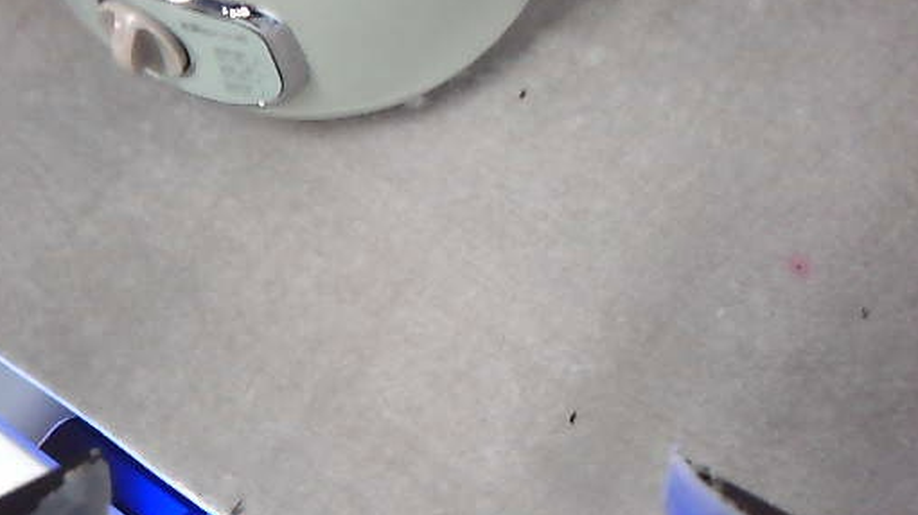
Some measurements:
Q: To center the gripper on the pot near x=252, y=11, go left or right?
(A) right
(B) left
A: (B) left
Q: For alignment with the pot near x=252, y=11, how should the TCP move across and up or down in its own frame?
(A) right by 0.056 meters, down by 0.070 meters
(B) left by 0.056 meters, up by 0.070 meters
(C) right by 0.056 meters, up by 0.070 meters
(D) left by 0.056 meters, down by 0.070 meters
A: (B) left by 0.056 meters, up by 0.070 meters
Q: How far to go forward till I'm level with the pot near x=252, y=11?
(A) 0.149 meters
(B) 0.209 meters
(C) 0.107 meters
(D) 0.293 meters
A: (B) 0.209 meters
